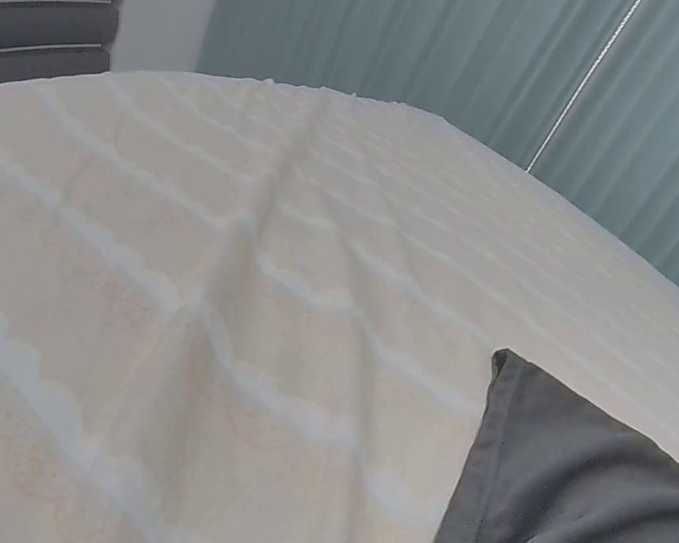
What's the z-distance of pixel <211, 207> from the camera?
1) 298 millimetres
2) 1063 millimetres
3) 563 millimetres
1
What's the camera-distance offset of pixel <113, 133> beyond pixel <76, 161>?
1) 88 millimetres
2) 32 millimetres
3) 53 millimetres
3
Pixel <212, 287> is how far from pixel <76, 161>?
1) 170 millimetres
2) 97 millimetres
1
